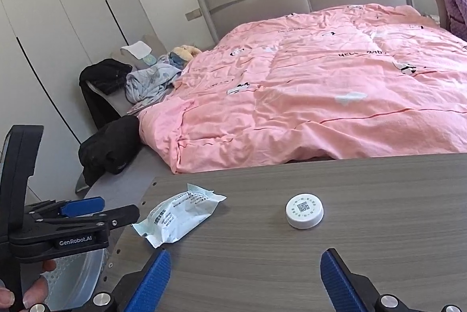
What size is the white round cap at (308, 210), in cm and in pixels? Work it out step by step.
Real size ≈ 3.9 cm
Edges: (285, 214), (323, 208)
Size in the image = √((323 - 285)² + (214 - 208)²) = 38 px
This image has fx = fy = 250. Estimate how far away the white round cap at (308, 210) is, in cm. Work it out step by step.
Depth = focal length · real size / size in the image = 250 · 3.9 / 38 = 25.7 cm
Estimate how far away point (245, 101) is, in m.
0.716
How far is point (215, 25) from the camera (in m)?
1.880
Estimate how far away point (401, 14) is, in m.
1.119
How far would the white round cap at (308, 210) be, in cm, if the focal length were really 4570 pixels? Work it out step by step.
Depth = focal length · real size / size in the image = 4570 · 3.9 / 38 = 469.0 cm
